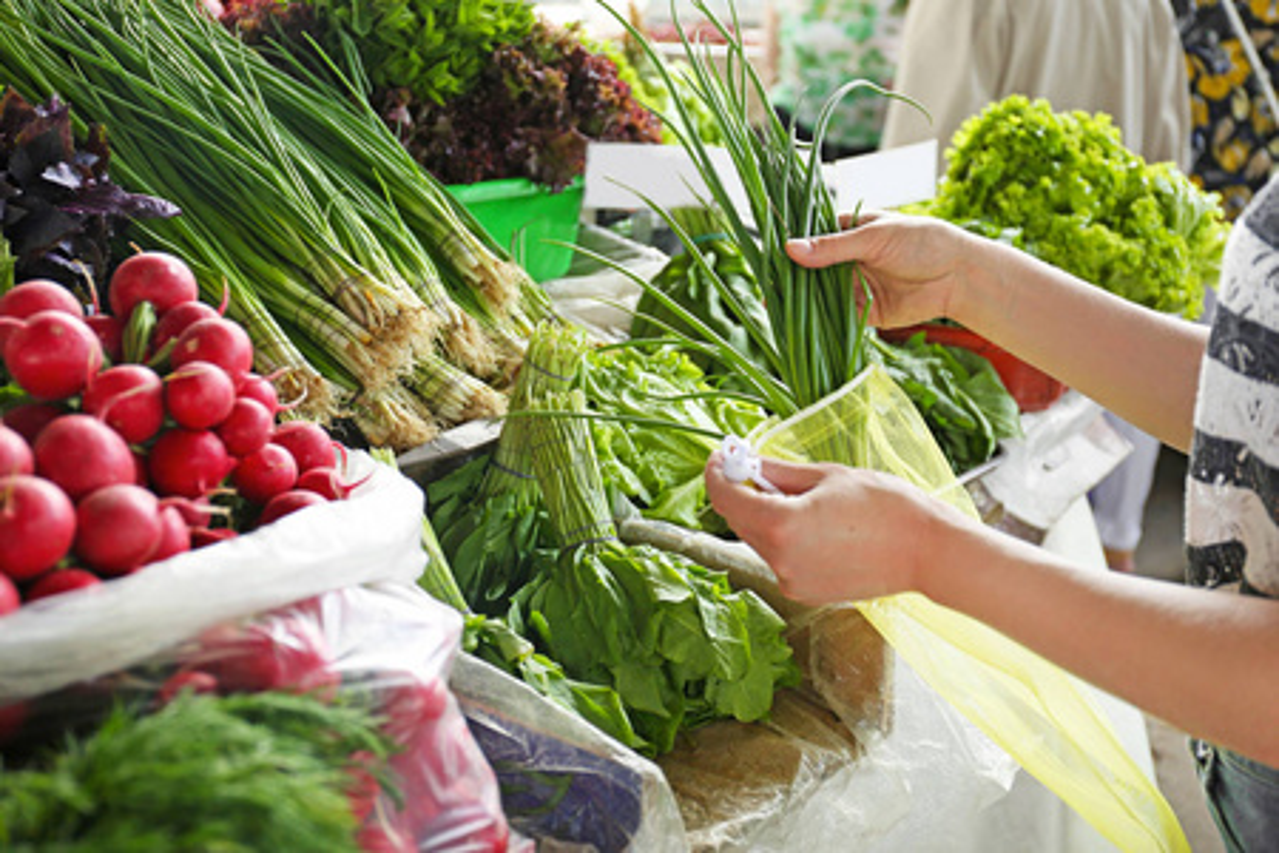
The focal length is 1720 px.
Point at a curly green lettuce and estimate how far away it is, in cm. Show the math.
Location: (1084, 203)
Edges: (953, 140), (1217, 265)
Apparent span = √((1217 − 953)² + (265 − 140)²) = 292 px
Actual span ≈ 36.0 cm
Distance from the camera = focal length × actual span / apparent span = 1720 × 36.0 / 292 = 212.1 cm
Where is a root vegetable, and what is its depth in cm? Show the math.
Location: (83, 456)
Edges: (35, 444), (135, 470)
Apparent span = √((135 − 35)² + (470 − 444)²) = 103 px
Actual span ≈ 6.3 cm
Distance from the camera = focal length × actual span / apparent span = 1720 × 6.3 / 103 = 105.2 cm
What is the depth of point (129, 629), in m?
1.036
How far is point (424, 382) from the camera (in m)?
1.660
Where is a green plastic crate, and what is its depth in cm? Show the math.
Location: (527, 220)
Edges: (450, 186), (572, 251)
Apparent span = √((572 − 450)² + (251 − 186)²) = 138 px
Actual span ≈ 16.4 cm
Distance from the camera = focal length × actual span / apparent span = 1720 × 16.4 / 138 = 204.4 cm
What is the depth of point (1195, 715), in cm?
115.6
